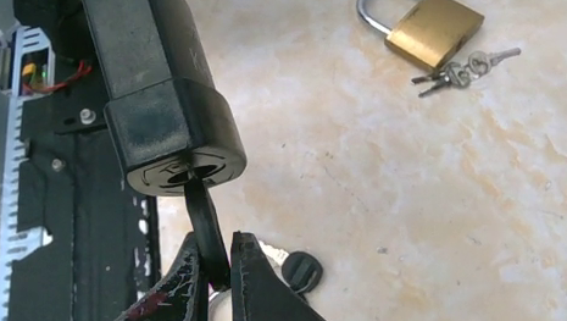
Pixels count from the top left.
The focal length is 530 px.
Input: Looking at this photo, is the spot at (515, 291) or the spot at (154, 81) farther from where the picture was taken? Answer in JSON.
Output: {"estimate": "spot at (515, 291)"}
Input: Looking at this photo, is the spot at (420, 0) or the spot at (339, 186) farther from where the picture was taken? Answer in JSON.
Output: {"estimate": "spot at (420, 0)"}
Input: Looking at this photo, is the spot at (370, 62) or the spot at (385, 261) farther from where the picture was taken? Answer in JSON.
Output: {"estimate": "spot at (370, 62)"}
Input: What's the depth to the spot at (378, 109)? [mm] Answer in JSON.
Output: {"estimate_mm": 436}
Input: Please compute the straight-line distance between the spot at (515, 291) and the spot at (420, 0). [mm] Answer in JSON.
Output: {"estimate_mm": 258}
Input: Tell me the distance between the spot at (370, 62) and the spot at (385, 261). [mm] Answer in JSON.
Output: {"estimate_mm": 172}
